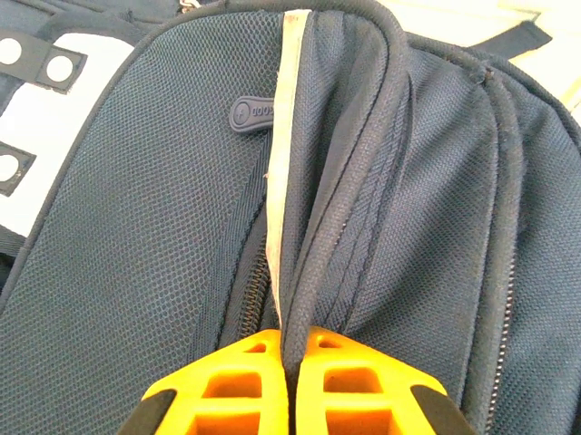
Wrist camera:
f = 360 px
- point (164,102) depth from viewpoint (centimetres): 13
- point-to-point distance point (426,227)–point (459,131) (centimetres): 3
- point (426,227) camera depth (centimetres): 10
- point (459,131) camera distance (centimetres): 11
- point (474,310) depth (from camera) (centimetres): 9
